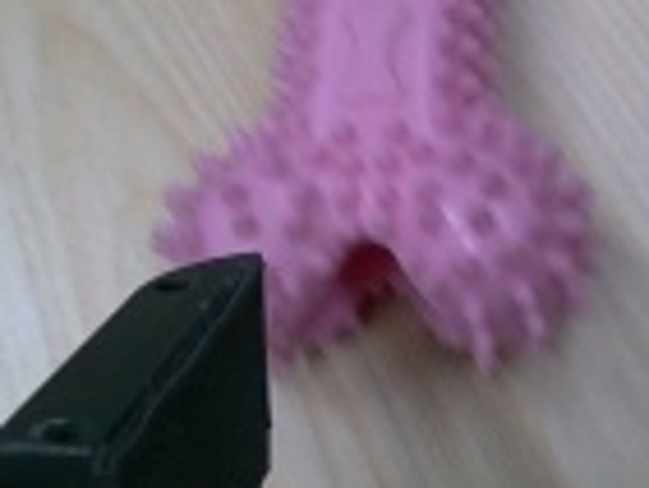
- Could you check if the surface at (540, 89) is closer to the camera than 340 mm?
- yes
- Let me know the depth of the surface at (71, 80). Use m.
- 0.179 m
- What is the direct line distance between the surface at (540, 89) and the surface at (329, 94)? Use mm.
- 43 mm
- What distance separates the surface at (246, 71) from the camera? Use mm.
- 174 mm
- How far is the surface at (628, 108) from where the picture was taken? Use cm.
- 15.8 cm
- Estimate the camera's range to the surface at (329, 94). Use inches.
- 5.4 in
